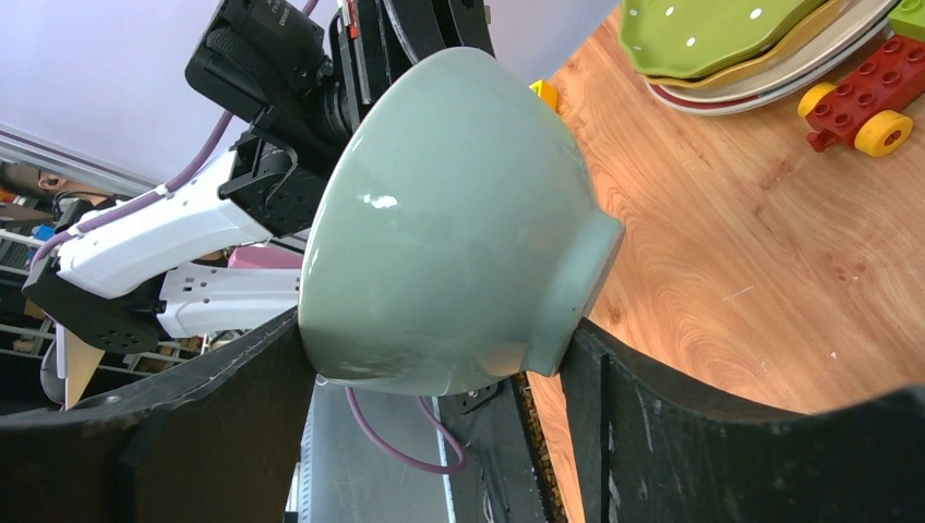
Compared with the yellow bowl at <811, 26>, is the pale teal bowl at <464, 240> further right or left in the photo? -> Left.
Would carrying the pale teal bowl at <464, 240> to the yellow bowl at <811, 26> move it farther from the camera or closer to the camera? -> Farther.
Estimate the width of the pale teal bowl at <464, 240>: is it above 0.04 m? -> Yes.
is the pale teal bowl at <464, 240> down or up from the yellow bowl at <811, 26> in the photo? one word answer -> Down.
